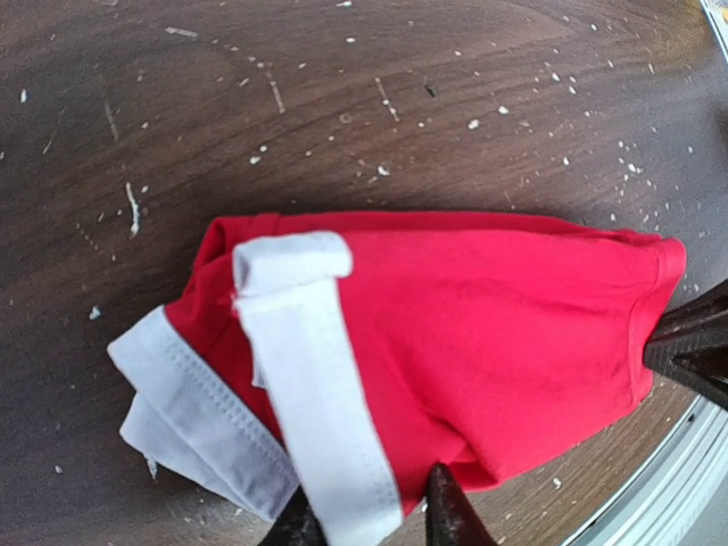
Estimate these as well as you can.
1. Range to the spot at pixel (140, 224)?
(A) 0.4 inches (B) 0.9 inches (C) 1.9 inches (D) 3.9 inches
(D)
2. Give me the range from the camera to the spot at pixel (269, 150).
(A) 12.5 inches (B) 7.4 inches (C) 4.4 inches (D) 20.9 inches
(C)
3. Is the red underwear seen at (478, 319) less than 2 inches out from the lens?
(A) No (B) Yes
(A)
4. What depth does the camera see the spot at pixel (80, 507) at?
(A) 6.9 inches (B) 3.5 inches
(B)
